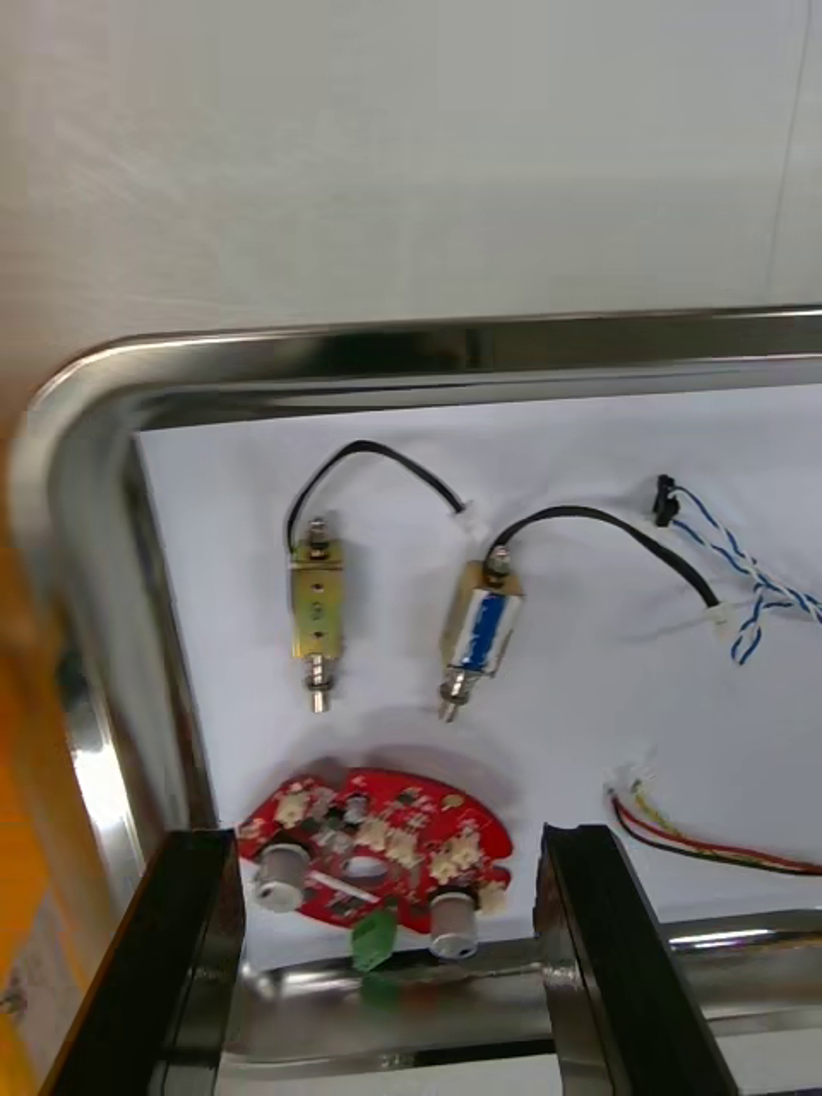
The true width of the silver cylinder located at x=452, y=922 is 1.4 centimeters.
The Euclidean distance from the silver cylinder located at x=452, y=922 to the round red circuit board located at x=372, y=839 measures 4.5 centimeters.
